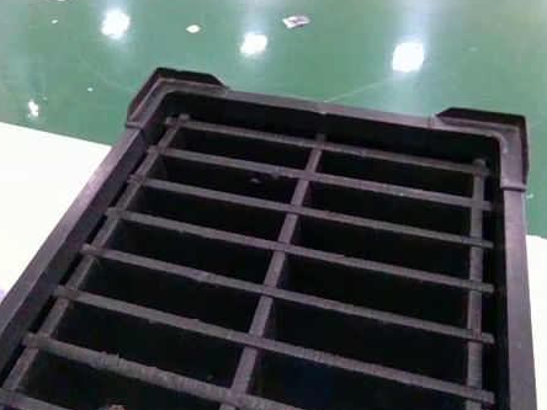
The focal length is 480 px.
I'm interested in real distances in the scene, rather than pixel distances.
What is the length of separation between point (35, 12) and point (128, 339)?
2.561 meters

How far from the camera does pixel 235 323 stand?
14.15 inches

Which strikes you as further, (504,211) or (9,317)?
(504,211)

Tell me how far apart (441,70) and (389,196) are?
1.796 m

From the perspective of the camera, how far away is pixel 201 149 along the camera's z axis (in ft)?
1.537

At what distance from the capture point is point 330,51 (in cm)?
210.3

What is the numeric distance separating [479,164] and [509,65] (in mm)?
1875

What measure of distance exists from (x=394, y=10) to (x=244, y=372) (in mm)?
2361

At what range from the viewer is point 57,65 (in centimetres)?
207.9

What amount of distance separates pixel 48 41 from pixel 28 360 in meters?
2.272

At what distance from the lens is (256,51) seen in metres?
2.115

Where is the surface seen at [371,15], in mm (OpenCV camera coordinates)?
(466, -903, 2313)

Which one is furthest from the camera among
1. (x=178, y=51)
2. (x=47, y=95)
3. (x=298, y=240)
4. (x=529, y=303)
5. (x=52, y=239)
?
(x=178, y=51)

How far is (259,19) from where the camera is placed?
7.571 ft

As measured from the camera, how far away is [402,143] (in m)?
0.429

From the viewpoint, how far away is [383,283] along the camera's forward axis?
351 millimetres

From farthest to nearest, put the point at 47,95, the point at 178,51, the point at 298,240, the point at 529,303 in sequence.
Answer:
the point at 178,51 > the point at 47,95 > the point at 298,240 > the point at 529,303

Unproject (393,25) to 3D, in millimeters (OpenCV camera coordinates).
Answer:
(555, -832, 2247)

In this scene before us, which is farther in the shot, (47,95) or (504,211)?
(47,95)

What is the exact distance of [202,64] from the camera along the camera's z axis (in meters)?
2.059

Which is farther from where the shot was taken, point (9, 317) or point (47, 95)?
point (47, 95)

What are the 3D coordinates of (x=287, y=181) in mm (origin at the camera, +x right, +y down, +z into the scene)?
(12, -20, 417)

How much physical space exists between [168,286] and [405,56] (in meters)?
1.959
